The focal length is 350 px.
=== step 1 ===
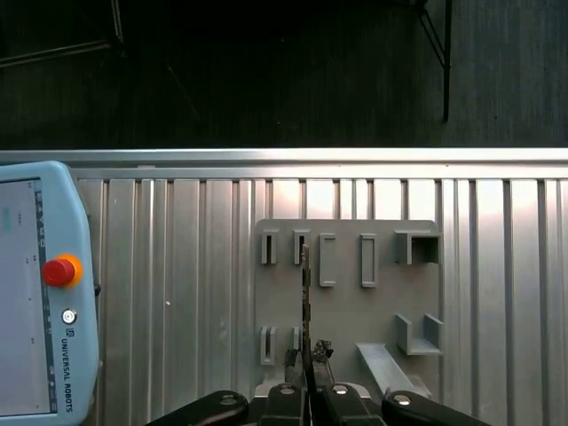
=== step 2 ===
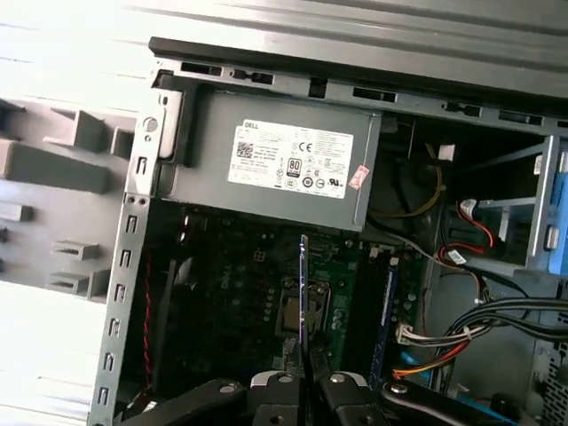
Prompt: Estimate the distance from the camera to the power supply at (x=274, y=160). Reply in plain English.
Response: 0.232 meters or so.

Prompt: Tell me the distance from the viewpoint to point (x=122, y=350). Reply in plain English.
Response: Point (x=122, y=350) sits about 0.221 meters away.

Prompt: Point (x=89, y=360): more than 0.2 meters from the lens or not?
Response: yes

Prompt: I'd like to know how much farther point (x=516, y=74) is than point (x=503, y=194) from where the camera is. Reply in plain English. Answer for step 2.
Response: Around 0.106 meters, I think.

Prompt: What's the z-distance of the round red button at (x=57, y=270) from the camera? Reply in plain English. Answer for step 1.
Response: It's about 0.360 meters away.

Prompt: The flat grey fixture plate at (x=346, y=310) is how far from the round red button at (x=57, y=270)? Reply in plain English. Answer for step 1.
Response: It comes to 0.313 meters.

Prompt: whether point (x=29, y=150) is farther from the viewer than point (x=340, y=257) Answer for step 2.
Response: no

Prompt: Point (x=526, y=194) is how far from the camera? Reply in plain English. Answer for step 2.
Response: Close to 0.243 meters.

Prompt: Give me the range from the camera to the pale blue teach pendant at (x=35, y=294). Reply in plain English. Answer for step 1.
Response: It's roughly 0.386 meters from the lens.

